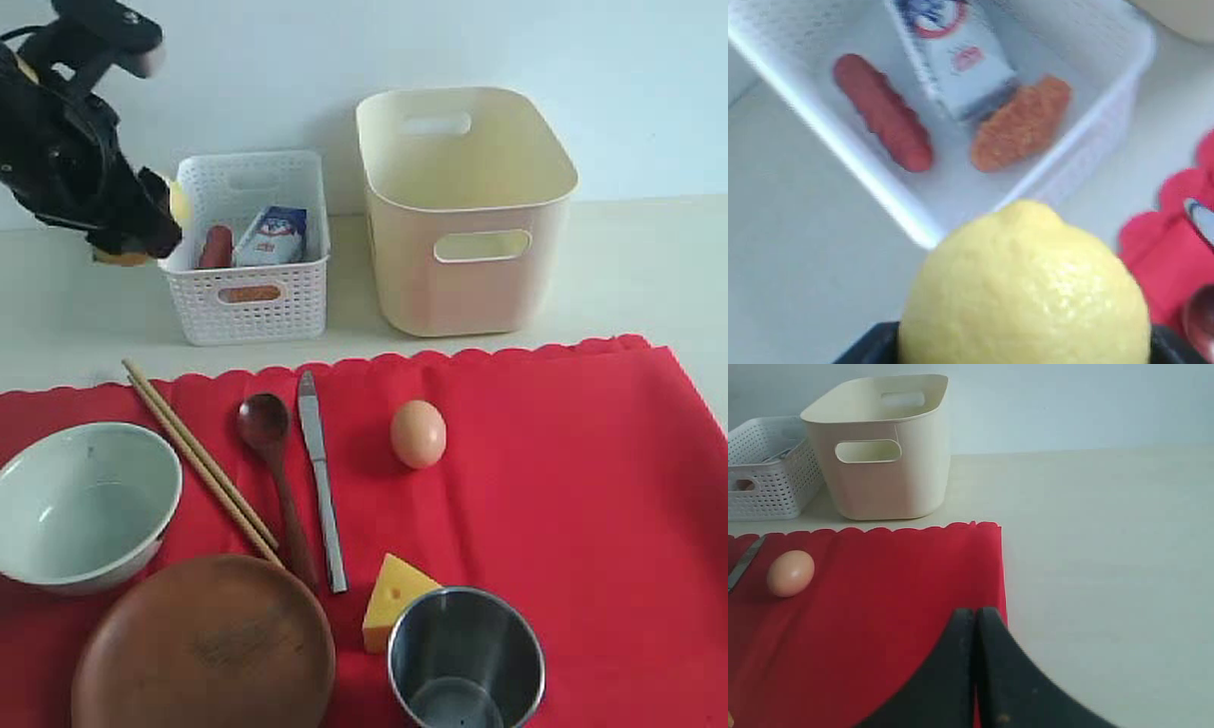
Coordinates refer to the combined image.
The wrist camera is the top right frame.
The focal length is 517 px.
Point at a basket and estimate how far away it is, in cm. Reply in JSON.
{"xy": [1032, 151], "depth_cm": 30.5}
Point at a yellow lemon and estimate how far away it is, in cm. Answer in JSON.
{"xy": [1025, 356], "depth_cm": 9.1}
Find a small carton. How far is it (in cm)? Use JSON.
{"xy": [949, 52], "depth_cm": 29.7}
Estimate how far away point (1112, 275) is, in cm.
10.2
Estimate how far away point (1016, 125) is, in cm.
29.5
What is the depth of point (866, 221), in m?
0.33
